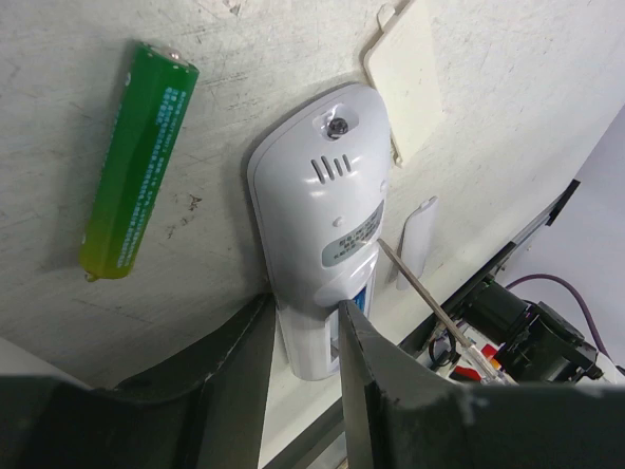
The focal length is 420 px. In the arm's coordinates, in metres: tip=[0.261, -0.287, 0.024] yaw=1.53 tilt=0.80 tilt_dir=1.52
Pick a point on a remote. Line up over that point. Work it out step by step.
Remote: pixel (321, 190)
Where the gripper would land: (304, 306)
Gap right in the image ≈ 0.005 m
Gap up in the image ≈ 0.054 m
Image right, in the arm's axes = (cos(yaw), sin(yaw)) = (cos(1.53), sin(1.53)) = (0.041, 0.999)
Image up, in the arm's axes = (-sin(yaw), cos(yaw)) = (-0.999, 0.041)
Move = gap right * image right + gap up * image up = 0.005 * (0.041, 0.999) + 0.054 * (-0.999, 0.041) = (-0.054, 0.007) m
Goal = tip + move = (0.261, -0.287) + (-0.054, 0.007) = (0.207, -0.280) m
Distance to move = sqrt((-0.054)^2 + 0.007^2) = 0.054 m
Already lined up (within 0.02 m)? 0.054 >= 0.02, so no
